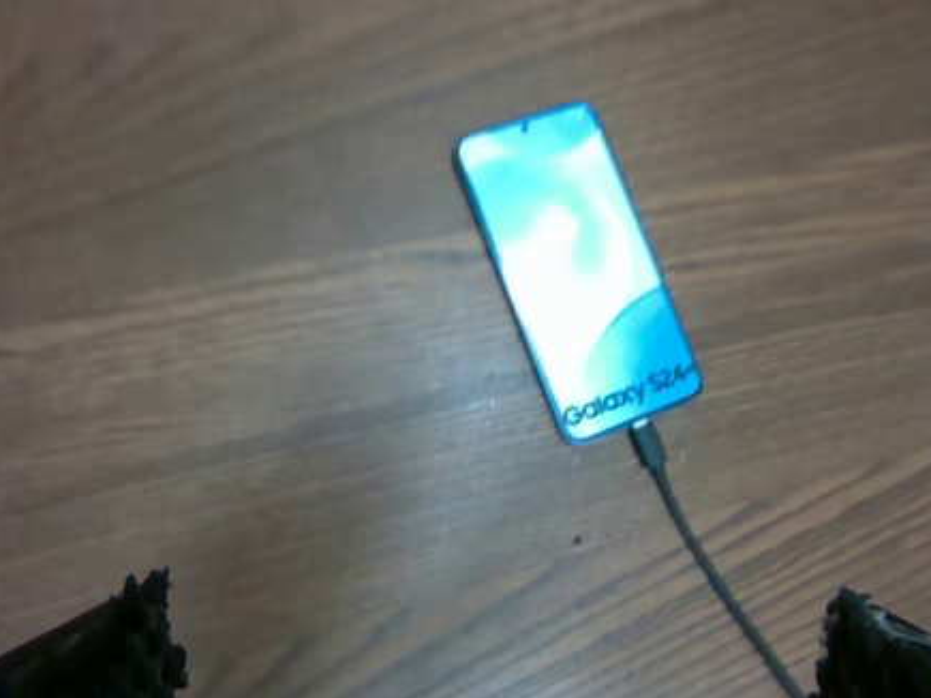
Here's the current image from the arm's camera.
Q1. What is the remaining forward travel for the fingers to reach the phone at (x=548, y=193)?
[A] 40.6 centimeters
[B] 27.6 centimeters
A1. B

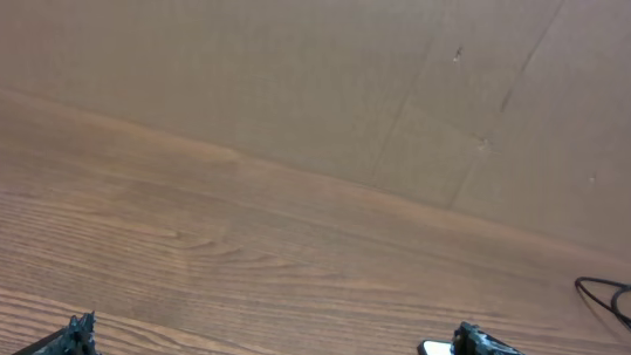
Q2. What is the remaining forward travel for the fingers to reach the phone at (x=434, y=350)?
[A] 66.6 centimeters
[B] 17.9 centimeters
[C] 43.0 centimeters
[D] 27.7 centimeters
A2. B

